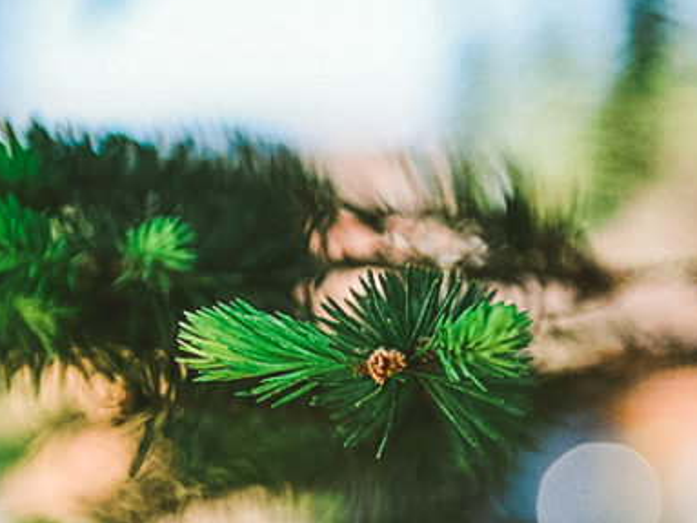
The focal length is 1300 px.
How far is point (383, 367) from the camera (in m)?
0.258
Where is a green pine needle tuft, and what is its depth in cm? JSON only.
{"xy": [381, 356], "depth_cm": 25.9}
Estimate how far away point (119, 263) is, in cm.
32.6
